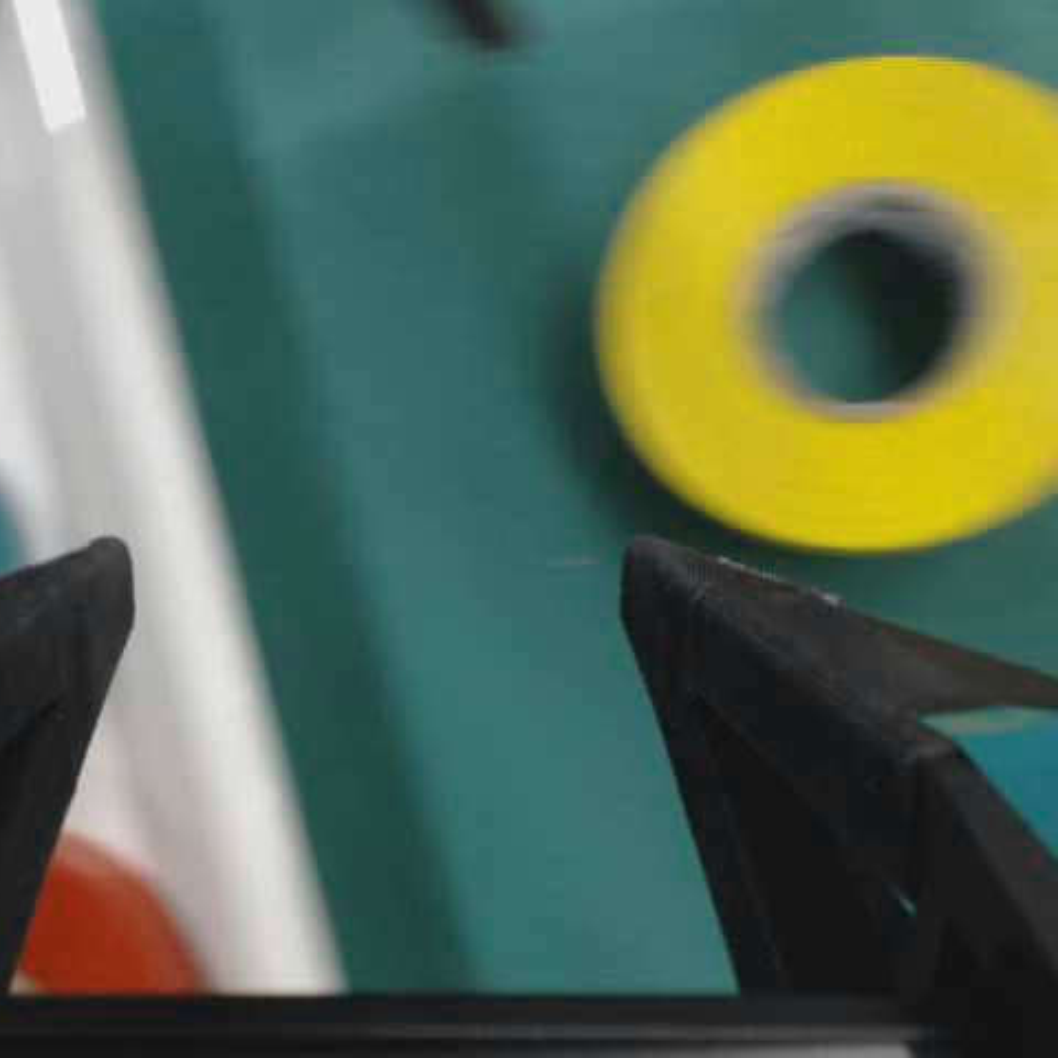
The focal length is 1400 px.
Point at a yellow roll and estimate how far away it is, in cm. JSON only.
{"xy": [948, 142], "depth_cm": 20.3}
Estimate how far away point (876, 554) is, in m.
0.219
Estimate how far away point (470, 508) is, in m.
0.238
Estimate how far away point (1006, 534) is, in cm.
21.4
